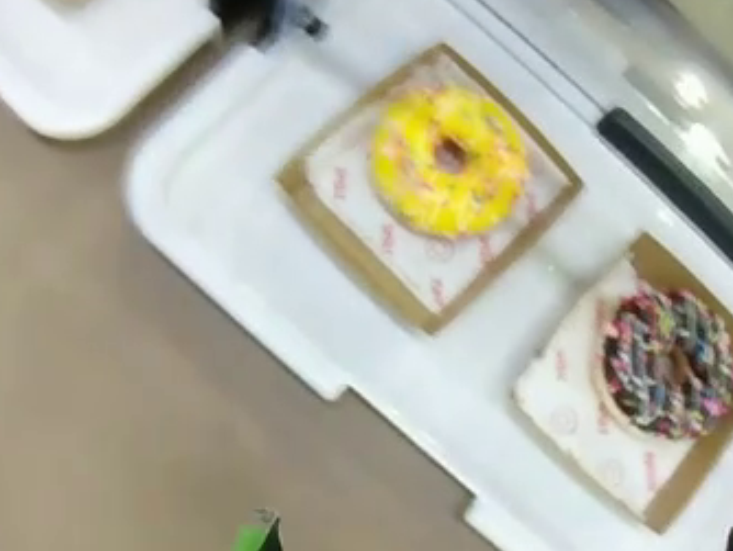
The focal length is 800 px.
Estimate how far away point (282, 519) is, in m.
0.44
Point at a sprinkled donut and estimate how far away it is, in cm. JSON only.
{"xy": [670, 374], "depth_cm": 47.5}
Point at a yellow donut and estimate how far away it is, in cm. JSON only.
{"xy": [446, 148], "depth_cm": 47.6}
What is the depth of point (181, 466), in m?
0.43
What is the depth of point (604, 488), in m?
0.48
